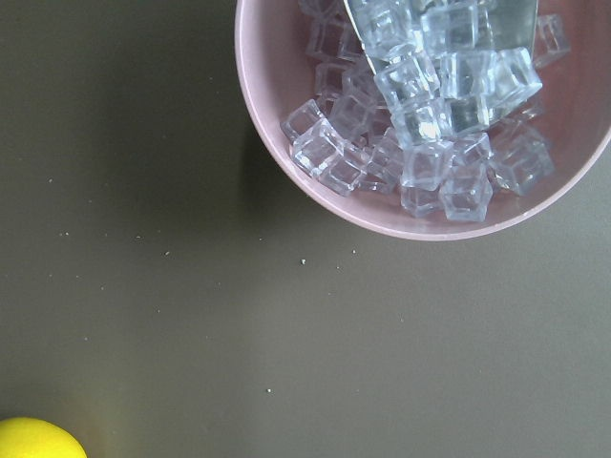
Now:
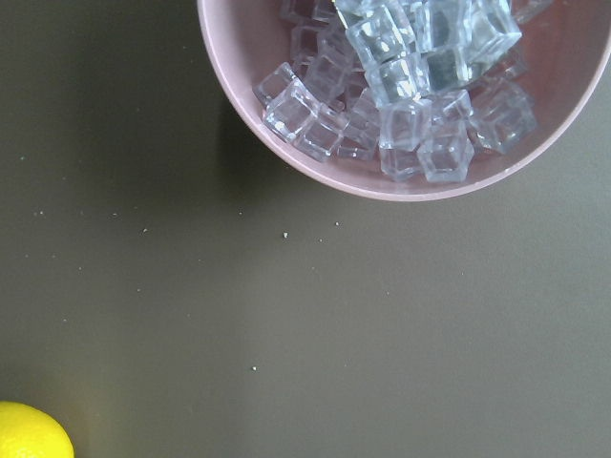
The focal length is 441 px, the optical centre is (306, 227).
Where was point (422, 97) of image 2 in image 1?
[444, 139]
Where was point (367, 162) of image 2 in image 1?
[386, 196]
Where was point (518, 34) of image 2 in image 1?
[539, 85]
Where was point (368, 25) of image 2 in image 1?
[395, 72]
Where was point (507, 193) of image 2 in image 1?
[520, 226]
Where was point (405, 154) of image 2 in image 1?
[426, 191]
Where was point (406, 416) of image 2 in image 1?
[416, 441]
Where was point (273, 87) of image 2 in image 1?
[300, 124]
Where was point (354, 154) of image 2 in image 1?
[374, 187]
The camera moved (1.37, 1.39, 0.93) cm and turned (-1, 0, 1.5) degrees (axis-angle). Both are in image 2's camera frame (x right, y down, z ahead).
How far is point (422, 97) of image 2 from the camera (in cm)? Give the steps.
Match in image 1: (444, 139)
Lens distortion: small
With the camera's turn undone = (444, 139) rotated by (1, 0, -1.5) degrees = (442, 127)
Disparity in y = 127 - 97 = 30 px
Pixels from centre = 127 - 227 = -100 px
Depth = (focal length * move down - pixels from centre * move ahead) / disparity = (441 * 1.39 - (-100) * 0.93) / 30 = (612.99 - (-93)) / 30 = 705.99 / 30 = 23.5 cm
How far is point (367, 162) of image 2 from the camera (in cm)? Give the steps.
Match in image 1: (386, 196)
Lens distortion: small
With the camera's turn undone = (386, 196) rotated by (1, 0, -1.5) degrees = (385, 186)
Disparity in y = 186 - 162 = 24 px
Pixels from centre = 186 - 227 = -41 px
Depth = (focal length * move down - pixels from centre * move ahead) / disparity = (441 * 1.39 - (-41) * 0.93) / 24 = (612.99 - (-38.13)) / 24 = 651.12 / 24 = 27.1 cm
